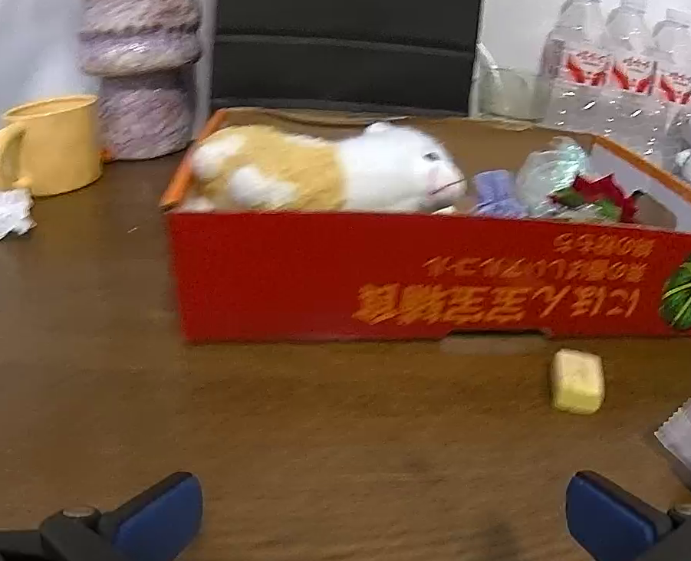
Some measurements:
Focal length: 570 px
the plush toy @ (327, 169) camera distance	0.255 metres
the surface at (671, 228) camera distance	0.365 metres
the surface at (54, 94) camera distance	0.630 metres
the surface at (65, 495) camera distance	0.184 metres
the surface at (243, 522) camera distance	0.181 metres
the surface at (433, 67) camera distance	0.523 metres
